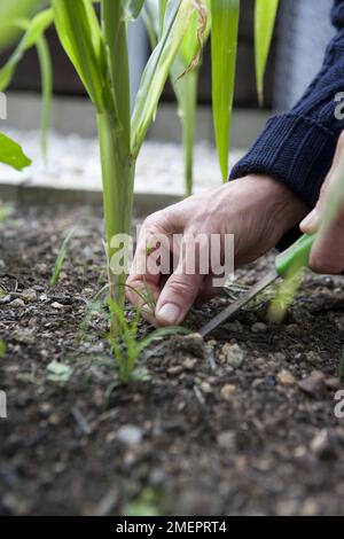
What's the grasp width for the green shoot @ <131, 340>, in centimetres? 6.0 cm
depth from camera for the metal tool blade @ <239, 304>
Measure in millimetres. 805 mm
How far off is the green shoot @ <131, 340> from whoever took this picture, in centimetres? 71.1 cm
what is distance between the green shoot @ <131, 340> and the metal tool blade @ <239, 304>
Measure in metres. 0.132 m
